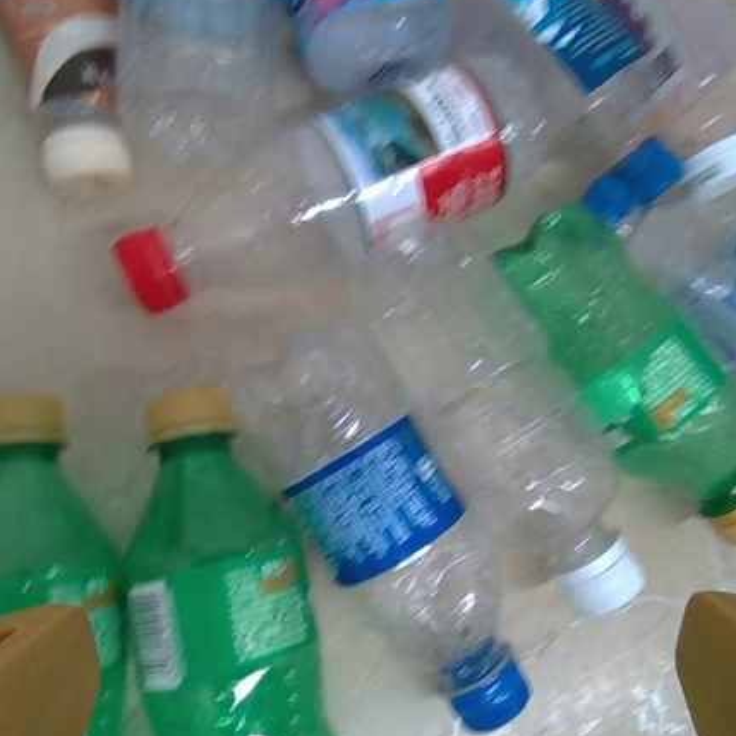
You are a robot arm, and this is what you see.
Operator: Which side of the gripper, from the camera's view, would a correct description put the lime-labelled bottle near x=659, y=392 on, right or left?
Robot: right
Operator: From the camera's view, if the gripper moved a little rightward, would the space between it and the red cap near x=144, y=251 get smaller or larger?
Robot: larger
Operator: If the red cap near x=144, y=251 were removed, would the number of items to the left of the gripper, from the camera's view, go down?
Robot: yes
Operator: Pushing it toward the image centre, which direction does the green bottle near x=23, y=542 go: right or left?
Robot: right
